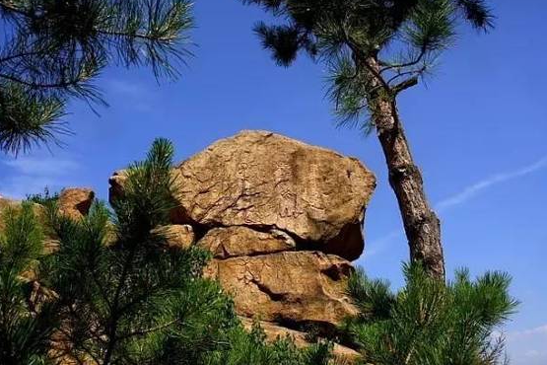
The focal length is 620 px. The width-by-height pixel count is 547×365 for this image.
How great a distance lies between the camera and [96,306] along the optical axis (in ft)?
8.49

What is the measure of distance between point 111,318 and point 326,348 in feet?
2.86

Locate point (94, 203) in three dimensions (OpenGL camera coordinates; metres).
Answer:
(-0.75, -0.09, -2.56)

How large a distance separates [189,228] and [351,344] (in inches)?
133

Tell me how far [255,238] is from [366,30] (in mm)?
5524

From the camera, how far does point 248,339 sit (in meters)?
2.87

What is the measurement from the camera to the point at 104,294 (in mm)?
2475

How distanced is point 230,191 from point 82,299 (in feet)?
26.8

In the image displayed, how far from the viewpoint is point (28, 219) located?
9.77 feet

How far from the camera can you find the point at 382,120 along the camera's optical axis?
18.4ft

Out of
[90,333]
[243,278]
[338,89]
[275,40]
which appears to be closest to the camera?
[90,333]

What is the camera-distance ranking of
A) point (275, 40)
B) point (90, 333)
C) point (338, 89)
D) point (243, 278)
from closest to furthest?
1. point (90, 333)
2. point (338, 89)
3. point (275, 40)
4. point (243, 278)

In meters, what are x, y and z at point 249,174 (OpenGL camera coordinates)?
(-0.42, 0.15, -10.85)

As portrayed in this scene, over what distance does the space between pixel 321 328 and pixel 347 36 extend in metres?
5.44

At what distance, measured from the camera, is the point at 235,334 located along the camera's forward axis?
293 centimetres

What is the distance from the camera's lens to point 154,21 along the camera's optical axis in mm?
2812

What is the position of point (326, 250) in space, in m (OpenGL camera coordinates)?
(0.92, -1.17, -10.69)

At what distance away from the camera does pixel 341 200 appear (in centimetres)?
1084

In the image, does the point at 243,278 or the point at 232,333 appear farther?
the point at 243,278

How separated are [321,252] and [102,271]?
26.6ft

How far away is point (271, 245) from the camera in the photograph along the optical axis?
10192mm

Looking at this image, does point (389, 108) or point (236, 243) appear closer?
point (389, 108)

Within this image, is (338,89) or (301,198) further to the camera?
(301,198)
